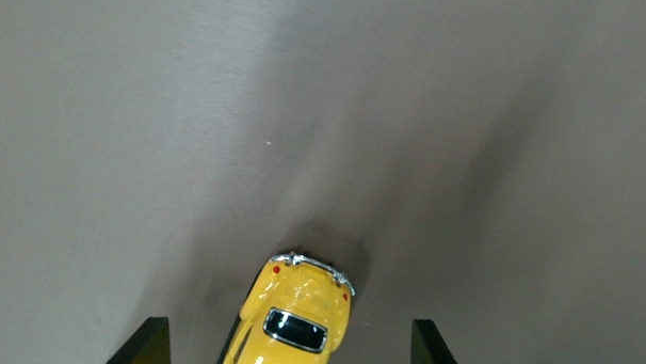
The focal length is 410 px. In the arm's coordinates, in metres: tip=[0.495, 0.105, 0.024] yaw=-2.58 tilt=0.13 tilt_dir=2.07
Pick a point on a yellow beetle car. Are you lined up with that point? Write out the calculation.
Yellow beetle car: pixel (283, 350)
Where the gripper would land: (292, 320)
Offset right in the image ≈ -0.004 m
Offset up in the image ≈ -0.010 m
Image right, in the arm's axes = (cos(yaw), sin(yaw)) = (cos(-2.58), sin(-2.58)) = (-0.846, -0.533)
Image up, in the arm's axes = (-sin(yaw), cos(yaw)) = (0.533, -0.846)
Move = offset right × image right + offset up × image up = -0.004 × (-0.846, -0.533) + (-0.010) × (0.533, -0.846) = (-0.002, 0.011) m
Target = tip + move = (0.495, 0.105) + (-0.002, 0.011) = (0.493, 0.116) m
Distance to move = √((-0.002)² + 0.011²) = 0.011 m
Lined up (within 0.02 m)? 0.011 < 0.02, so yes
